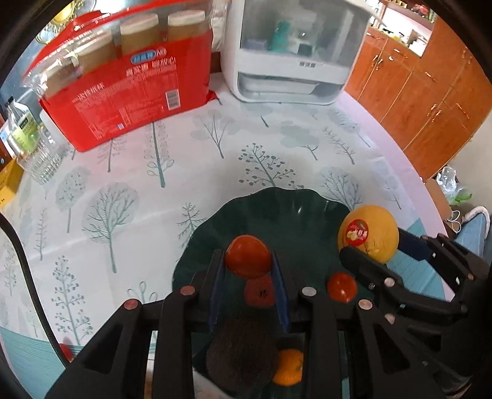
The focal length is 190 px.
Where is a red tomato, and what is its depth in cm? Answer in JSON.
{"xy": [248, 258], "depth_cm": 11.0}
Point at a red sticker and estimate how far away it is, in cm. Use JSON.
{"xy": [357, 230], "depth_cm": 12.1}
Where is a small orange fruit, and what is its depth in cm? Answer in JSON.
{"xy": [291, 359], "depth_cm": 12.5}
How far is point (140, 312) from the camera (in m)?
0.063
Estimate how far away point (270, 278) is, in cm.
16.1
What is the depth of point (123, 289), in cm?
16.7
